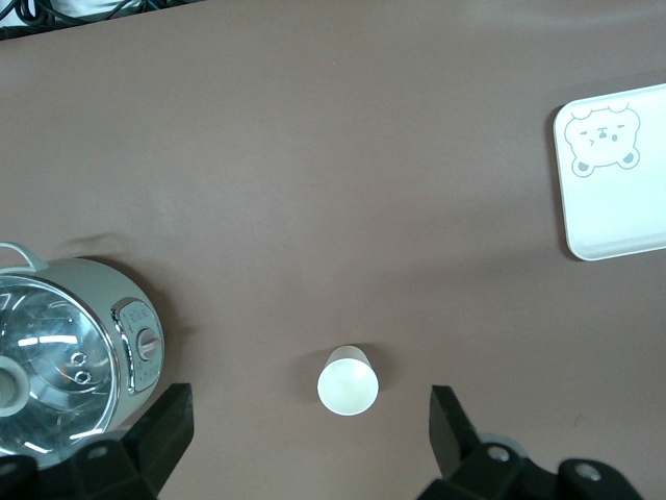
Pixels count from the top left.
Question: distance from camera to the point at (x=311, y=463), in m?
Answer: 0.616 metres

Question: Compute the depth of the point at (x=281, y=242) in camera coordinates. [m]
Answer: 0.583 metres

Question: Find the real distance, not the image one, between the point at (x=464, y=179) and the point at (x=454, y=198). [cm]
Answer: 3.0 centimetres

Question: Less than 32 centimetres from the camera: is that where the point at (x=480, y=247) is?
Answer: no

